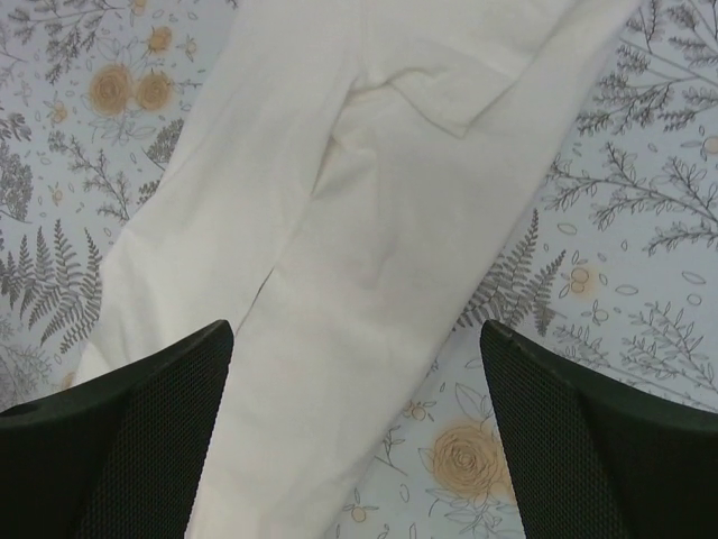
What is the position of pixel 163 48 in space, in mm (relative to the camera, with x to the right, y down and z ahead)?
(-146, -167, 324)

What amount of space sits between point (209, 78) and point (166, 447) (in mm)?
285

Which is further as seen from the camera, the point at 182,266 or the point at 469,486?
the point at 182,266

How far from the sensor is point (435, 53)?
0.268 meters

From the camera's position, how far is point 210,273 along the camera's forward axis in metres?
0.307

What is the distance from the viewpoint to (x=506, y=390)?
0.124 m

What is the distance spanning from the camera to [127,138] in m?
0.331

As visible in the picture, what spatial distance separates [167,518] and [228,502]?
0.740ft

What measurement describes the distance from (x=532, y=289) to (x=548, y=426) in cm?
16.6

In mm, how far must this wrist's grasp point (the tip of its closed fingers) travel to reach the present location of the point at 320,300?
137

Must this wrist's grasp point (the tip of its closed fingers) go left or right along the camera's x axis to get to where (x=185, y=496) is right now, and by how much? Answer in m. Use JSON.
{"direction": "left", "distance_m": 0.042}

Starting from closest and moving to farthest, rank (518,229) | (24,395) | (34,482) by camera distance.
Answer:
(34,482) < (518,229) < (24,395)

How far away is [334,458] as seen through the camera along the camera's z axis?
27.9 centimetres

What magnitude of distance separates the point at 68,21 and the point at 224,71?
0.512ft

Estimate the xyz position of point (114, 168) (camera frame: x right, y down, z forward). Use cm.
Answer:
(-18.6, -8.0, 33.3)

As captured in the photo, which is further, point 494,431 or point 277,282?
point 277,282

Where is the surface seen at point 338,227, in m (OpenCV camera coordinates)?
(-0.014, -0.030, 0.283)

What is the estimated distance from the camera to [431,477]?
0.860ft

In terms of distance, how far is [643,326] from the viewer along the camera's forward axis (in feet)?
0.766

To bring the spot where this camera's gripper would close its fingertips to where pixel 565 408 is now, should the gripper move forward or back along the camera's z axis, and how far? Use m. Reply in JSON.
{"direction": "back", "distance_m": 0.061}

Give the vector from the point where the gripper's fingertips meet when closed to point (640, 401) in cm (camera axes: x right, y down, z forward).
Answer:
(5.4, 0.4, -6.8)

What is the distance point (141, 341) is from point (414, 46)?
276 millimetres

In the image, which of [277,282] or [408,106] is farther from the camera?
[277,282]

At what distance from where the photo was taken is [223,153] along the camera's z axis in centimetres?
30.7

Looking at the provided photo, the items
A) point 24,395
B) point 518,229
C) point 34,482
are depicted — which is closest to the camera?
point 34,482

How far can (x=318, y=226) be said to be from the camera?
0.939 ft

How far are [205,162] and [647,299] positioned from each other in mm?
289
